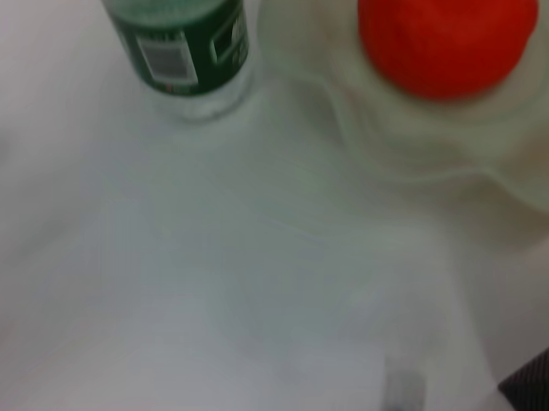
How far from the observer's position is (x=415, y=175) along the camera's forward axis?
283 mm

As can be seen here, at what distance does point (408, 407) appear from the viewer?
0.247 metres

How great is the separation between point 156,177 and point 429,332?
0.148 m

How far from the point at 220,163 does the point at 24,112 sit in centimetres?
10.8

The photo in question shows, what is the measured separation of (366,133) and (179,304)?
12.5cm

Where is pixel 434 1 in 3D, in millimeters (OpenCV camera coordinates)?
(69, -88, 251)

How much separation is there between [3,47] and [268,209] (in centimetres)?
17.5

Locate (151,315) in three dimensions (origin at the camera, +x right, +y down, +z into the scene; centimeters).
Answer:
(-5.6, 5.0, 26.3)

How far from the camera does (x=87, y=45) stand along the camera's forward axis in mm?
315

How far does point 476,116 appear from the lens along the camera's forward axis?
288mm

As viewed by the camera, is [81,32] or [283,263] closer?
[283,263]

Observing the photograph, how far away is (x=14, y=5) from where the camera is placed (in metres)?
0.326

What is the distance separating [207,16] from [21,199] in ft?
0.447

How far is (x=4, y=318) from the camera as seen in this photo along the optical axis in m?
0.265

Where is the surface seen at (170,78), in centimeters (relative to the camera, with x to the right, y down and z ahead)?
(-4.5, -5.6, 25.2)

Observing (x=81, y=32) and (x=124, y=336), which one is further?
(x=81, y=32)

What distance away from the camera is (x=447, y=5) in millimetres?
251

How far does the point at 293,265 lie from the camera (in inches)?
10.59

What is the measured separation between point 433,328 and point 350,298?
0.125 ft

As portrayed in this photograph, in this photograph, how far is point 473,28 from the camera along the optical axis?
249 mm

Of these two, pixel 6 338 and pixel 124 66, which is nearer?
pixel 6 338
